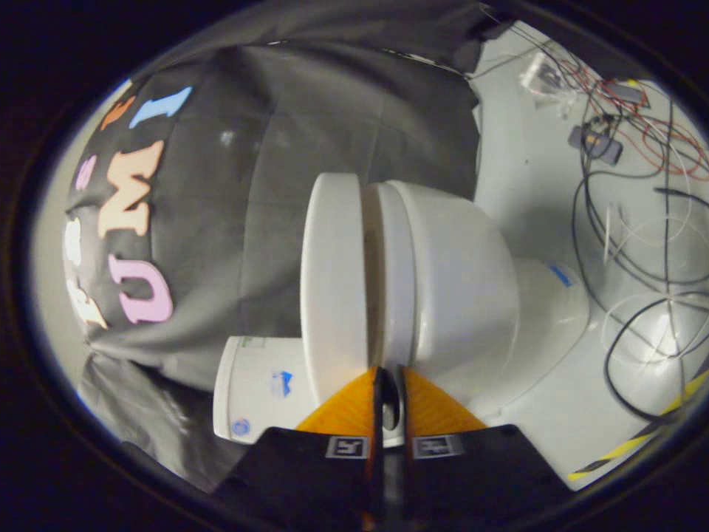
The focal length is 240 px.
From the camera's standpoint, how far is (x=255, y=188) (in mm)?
636

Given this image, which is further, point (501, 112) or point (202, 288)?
point (202, 288)

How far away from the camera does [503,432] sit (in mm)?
53

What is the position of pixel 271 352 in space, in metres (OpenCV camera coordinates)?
(-0.201, 0.225, 0.509)

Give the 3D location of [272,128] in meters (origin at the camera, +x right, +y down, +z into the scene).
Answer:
(-0.271, -0.472, 0.589)

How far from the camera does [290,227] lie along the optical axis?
67.8 centimetres

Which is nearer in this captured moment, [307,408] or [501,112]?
[307,408]

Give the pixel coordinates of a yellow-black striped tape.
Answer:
(653, 426)

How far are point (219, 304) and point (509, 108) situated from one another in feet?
3.686

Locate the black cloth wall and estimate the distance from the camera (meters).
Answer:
(331, 125), 0.603 meters

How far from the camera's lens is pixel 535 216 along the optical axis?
0.408m

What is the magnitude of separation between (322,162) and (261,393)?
2.225ft

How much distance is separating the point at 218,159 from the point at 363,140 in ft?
1.466

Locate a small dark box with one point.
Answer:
[596,144]

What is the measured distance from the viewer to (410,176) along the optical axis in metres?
0.655

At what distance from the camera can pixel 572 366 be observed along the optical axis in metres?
0.257

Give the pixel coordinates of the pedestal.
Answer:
(549, 303)

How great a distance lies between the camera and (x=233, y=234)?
66.3cm

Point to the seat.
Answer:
(391, 273)

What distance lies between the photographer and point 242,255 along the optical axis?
2.239 feet

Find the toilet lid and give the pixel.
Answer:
(331,281)

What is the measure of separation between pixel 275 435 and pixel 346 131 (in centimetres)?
75.4

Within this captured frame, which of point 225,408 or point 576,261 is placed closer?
point 576,261
